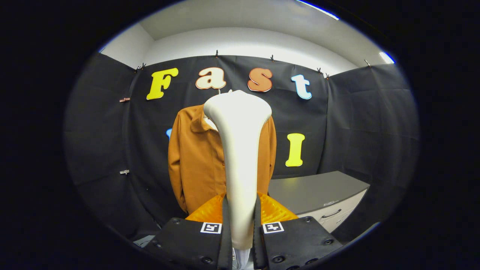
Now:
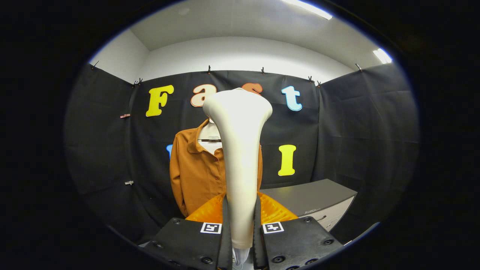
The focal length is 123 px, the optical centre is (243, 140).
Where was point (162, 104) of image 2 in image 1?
[165, 86]
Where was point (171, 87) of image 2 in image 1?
[175, 70]
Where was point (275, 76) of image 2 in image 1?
[284, 64]
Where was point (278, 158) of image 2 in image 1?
[286, 147]
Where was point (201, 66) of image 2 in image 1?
[208, 50]
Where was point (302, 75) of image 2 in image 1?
[311, 66]
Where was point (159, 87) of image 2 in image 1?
[163, 70]
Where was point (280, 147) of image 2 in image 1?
[289, 136]
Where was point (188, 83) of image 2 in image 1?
[194, 66]
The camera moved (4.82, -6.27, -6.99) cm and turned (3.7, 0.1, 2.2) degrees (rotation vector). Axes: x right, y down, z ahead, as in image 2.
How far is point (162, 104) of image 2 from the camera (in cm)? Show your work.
In image 1: (165, 86)
Lens distortion: too large to triangulate
Estimated depth ≈ 85.2 cm
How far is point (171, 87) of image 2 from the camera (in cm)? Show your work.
In image 1: (175, 70)
Lens distortion: too large to triangulate
Estimated depth ≈ 87.4 cm
